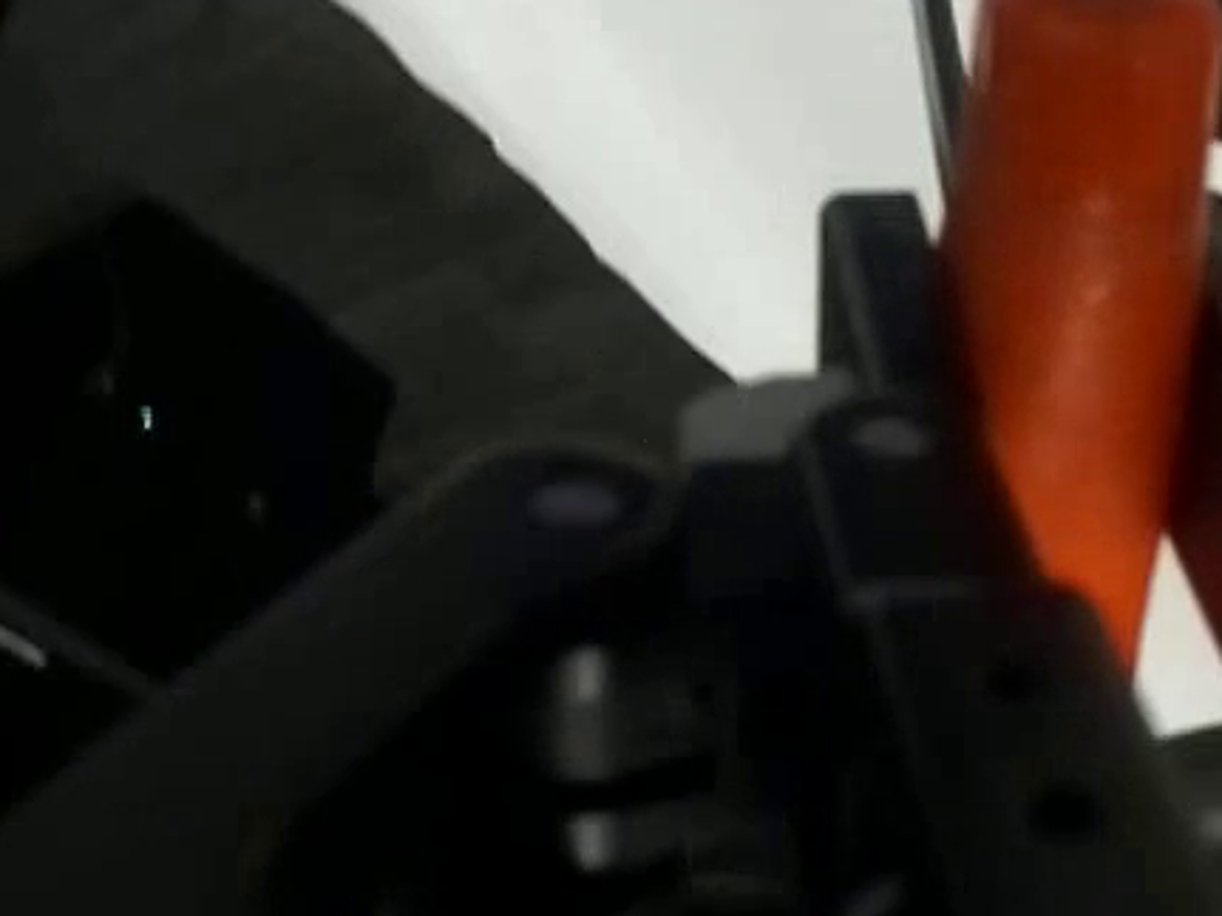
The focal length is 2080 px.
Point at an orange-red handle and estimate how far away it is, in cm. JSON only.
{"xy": [1070, 233], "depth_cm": 14.7}
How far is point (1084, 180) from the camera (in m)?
0.146
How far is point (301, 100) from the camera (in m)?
1.789
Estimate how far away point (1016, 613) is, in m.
0.102
